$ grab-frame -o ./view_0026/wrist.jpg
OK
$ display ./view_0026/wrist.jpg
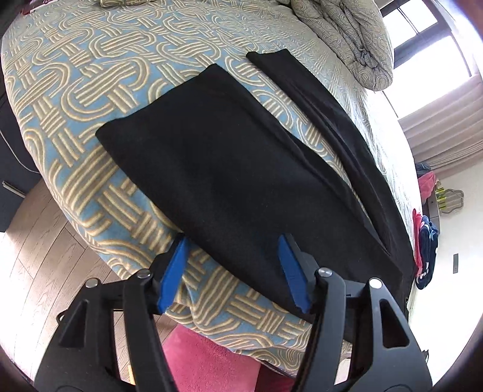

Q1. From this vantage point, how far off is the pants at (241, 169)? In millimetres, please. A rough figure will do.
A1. 149 mm.

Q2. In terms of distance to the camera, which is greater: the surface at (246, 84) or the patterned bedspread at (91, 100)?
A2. The surface at (246, 84).

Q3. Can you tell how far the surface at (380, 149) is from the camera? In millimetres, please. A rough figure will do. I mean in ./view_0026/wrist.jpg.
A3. 430 mm.

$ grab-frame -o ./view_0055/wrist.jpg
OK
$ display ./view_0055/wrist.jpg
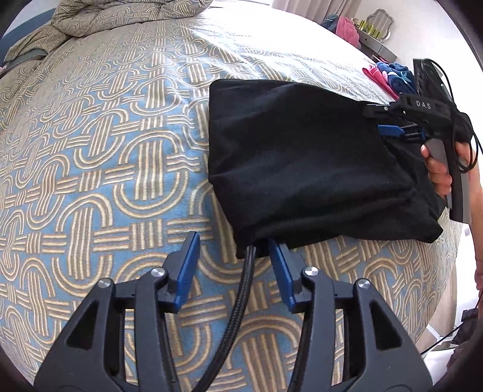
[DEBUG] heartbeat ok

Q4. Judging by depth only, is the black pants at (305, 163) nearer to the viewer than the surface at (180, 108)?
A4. Yep.

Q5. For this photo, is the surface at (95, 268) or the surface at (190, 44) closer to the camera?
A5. The surface at (95, 268).

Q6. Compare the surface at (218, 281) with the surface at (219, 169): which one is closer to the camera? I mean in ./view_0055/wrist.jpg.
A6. The surface at (218, 281).

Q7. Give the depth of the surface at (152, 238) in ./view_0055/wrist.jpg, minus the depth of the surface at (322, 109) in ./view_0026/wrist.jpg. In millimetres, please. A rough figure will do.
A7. -148 mm.

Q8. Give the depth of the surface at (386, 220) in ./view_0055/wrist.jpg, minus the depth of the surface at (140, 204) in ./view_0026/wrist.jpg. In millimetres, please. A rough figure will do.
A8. 21 mm.

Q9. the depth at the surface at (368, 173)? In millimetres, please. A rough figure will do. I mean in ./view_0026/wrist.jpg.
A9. 296 mm.

